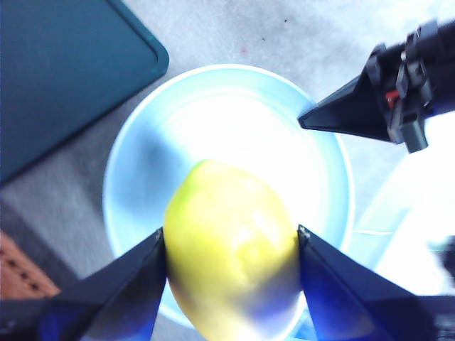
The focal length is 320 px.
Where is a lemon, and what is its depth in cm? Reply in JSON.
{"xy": [231, 249], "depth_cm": 10.6}
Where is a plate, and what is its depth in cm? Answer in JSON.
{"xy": [143, 157], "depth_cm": 23.8}
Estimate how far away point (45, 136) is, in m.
0.30
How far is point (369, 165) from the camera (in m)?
0.43
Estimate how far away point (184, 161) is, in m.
0.26
